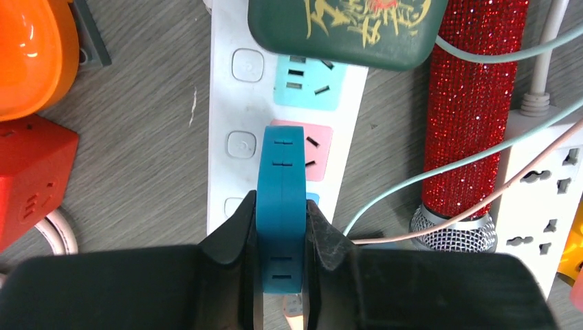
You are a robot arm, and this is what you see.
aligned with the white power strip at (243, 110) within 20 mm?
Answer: no
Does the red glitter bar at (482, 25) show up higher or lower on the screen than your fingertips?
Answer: In the picture, the red glitter bar at (482, 25) appears higher than the fingertips.
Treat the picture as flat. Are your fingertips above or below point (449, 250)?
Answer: The fingertips appear above point (449, 250) in the picture.
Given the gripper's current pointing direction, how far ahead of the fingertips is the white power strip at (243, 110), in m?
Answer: The white power strip at (243, 110): 0.040 m.
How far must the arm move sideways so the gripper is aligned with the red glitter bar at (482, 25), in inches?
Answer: It comes to 3.6 in to the right.
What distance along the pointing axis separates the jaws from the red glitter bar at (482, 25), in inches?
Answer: 2.1 in.
